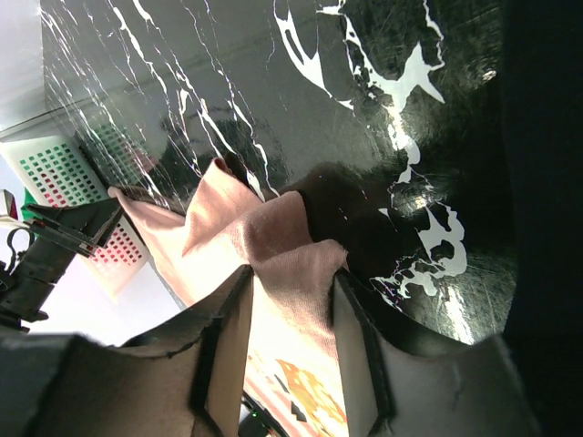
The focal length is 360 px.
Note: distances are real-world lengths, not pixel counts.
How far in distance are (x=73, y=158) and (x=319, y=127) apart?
63.8cm

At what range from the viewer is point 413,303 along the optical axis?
0.141m

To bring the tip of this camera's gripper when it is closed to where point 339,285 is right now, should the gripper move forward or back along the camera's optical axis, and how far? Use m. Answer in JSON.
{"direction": "back", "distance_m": 0.030}

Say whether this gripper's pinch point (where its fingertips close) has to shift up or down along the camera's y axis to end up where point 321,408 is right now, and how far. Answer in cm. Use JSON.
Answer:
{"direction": "down", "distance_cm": 16.2}

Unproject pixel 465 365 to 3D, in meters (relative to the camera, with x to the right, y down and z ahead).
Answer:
(0.019, 0.016, 0.039)

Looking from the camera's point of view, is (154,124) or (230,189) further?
(154,124)

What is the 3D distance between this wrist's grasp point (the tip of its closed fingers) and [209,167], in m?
0.104

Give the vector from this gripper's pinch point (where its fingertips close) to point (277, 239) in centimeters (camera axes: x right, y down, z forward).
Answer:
(-0.6, -1.2, 0.8)

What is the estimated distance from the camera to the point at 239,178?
0.655ft

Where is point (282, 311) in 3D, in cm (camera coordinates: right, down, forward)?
(-0.5, 3.7, 14.9)

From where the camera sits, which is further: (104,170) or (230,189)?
(104,170)

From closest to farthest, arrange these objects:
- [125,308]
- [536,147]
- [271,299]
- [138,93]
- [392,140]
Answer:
[536,147] → [392,140] → [271,299] → [138,93] → [125,308]

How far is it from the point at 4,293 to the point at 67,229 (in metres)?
0.115

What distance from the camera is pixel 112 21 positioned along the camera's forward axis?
0.691 ft

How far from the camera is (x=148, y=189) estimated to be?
0.398m

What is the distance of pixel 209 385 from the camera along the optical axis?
0.231 ft

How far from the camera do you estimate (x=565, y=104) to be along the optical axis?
0.060 metres

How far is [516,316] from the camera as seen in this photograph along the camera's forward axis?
3.29 inches

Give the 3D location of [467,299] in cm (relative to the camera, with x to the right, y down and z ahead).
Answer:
(5.7, 2.5, 11.6)

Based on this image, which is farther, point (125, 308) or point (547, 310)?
point (125, 308)

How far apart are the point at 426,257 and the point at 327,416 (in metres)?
0.287

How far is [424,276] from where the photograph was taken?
0.414 ft

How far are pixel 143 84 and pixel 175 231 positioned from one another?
0.156 meters

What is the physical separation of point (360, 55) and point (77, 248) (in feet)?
1.752

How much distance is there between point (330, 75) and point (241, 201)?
10.7 cm

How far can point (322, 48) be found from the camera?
10.4 cm

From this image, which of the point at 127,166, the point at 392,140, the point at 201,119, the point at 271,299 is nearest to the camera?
the point at 392,140
